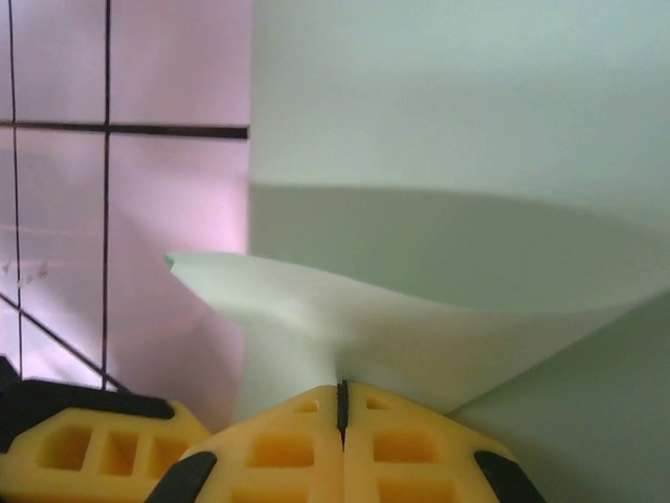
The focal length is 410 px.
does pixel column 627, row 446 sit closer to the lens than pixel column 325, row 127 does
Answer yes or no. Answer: Yes
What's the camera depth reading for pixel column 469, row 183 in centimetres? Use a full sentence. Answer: Seen from the camera, pixel column 469, row 183 lies at a depth of 7.6 cm.
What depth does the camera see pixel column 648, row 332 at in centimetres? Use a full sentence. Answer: The camera's distance to pixel column 648, row 332 comes out to 6.2 cm.
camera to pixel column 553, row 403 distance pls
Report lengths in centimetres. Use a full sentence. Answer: By my estimate, pixel column 553, row 403 is 7.0 cm from the camera.
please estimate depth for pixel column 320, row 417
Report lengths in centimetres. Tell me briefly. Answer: Pixel column 320, row 417 is at a depth of 7.5 cm.
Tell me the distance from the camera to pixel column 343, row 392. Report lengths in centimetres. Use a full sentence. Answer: The picture puts pixel column 343, row 392 at a depth of 8.4 cm.
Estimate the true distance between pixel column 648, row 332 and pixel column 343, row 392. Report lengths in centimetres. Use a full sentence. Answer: The real-world distance between pixel column 648, row 332 and pixel column 343, row 392 is approximately 5.3 cm.
